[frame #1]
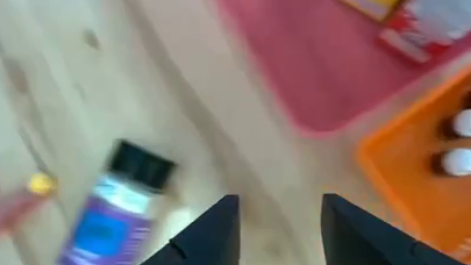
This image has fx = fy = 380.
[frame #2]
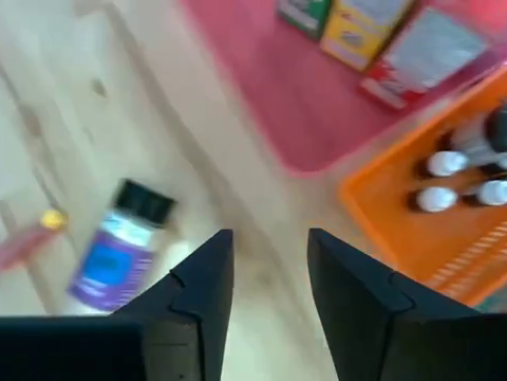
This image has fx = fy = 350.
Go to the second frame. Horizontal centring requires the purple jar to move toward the right.
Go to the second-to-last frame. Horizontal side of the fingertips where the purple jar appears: left
